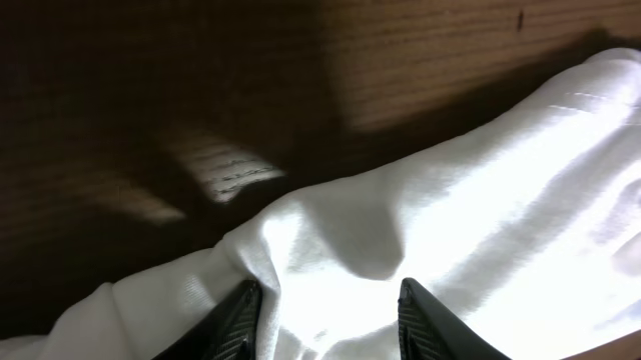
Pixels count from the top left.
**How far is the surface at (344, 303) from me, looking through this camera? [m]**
about 0.106 m

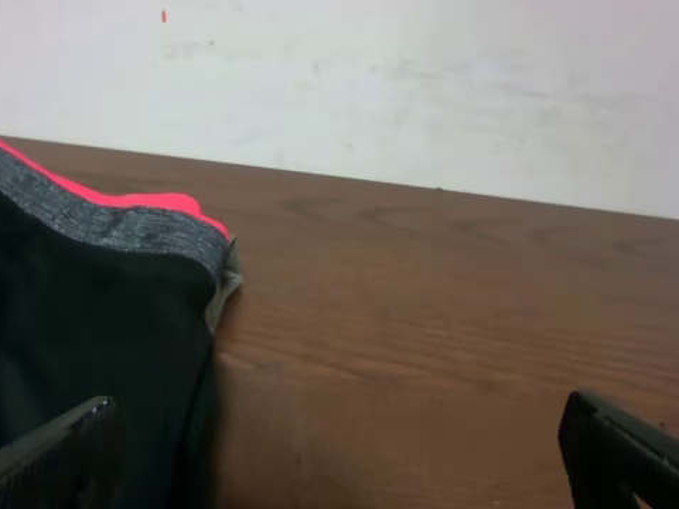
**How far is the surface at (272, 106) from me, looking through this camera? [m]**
about 0.558 m

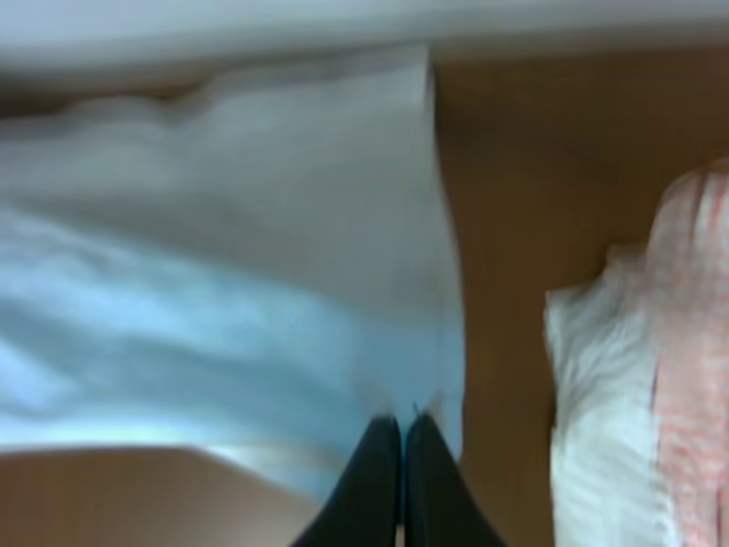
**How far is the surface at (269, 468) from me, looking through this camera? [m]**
about 0.433 m

